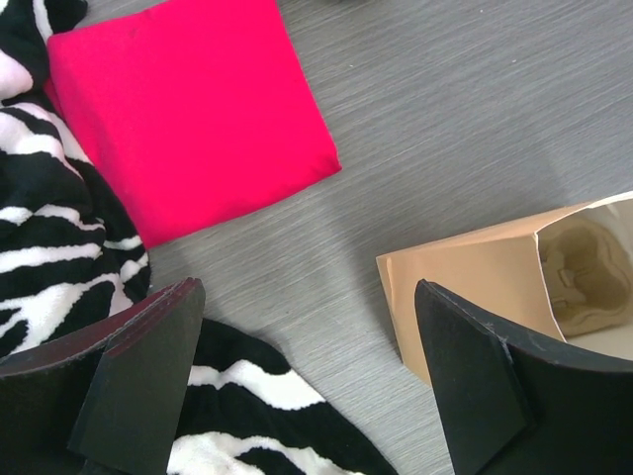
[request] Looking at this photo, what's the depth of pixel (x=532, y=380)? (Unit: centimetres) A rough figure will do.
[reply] Somewhere near 7 centimetres.
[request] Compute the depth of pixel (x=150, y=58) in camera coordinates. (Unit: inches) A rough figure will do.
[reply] 14 inches.
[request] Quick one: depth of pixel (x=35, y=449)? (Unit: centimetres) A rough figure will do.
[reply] 6 centimetres or so.
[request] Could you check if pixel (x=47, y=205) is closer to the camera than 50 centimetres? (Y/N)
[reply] Y
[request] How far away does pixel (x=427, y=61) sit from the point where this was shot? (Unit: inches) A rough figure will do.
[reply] Close to 16 inches.
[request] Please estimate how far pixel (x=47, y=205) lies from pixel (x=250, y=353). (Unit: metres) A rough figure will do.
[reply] Straight line: 0.20 metres.
